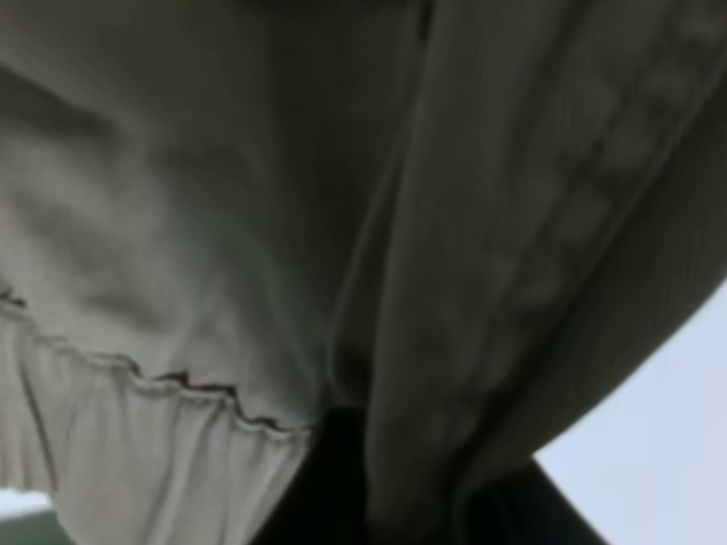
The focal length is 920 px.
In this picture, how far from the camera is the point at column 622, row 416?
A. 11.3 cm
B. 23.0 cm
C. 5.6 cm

B

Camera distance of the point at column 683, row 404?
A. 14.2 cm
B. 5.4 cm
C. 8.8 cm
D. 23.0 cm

D

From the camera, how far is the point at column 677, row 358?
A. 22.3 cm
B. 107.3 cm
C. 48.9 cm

A

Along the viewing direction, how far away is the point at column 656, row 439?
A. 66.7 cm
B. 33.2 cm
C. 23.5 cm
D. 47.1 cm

C

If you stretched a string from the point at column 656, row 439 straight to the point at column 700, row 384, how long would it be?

1.8 cm.

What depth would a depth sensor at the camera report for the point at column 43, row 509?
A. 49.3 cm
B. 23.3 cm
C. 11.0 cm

B

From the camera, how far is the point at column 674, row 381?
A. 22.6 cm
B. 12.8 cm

A

